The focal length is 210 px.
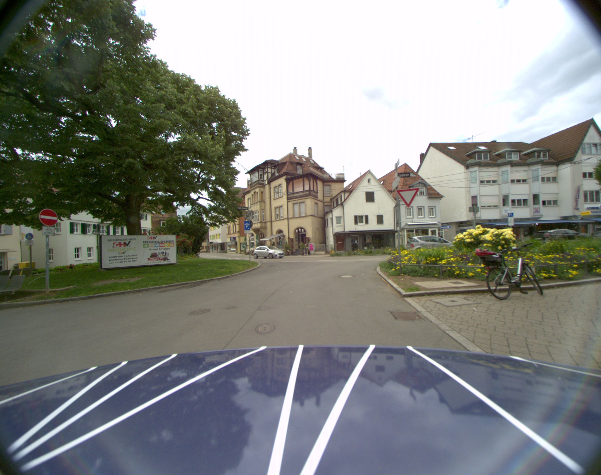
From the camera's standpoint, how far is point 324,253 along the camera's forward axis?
27.3 meters

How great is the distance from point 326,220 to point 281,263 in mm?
16431

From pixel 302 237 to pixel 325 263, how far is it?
642 inches

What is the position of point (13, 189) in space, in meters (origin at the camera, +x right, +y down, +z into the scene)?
(-11.71, -2.03, 8.58)

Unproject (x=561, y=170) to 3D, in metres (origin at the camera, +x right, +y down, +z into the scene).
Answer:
(33.06, -8.84, 26.90)

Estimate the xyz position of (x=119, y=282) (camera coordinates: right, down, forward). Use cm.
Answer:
(-793, 185, 919)

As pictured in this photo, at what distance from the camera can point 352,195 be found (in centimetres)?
2594

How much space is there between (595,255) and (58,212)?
21.1m

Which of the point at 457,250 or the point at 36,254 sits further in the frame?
the point at 36,254

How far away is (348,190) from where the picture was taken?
29936 millimetres

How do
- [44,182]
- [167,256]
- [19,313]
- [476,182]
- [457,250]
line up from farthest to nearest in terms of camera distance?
1. [476,182]
2. [167,256]
3. [457,250]
4. [44,182]
5. [19,313]

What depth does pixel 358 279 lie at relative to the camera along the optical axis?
8.28 meters

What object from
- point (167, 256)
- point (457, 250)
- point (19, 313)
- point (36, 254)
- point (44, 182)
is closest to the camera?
point (19, 313)

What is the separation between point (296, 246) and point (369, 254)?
11299 millimetres

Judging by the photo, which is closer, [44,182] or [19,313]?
[19,313]

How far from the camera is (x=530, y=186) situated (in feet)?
88.2

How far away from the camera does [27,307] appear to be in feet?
21.3

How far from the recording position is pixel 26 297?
740 cm

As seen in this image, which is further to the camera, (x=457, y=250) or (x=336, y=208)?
(x=336, y=208)

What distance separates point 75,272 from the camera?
12260mm

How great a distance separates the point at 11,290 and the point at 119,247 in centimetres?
449

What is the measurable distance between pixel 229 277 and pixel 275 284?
300cm

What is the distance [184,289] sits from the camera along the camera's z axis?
8.09 meters
